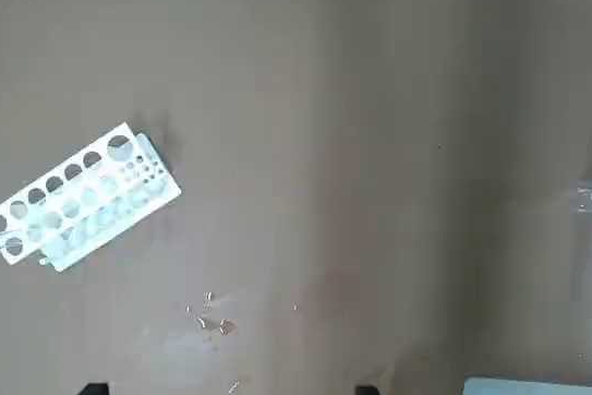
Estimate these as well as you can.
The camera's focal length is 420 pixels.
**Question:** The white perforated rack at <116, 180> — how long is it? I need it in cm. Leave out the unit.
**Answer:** 23.8

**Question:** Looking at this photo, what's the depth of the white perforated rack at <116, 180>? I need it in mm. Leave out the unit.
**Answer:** 515

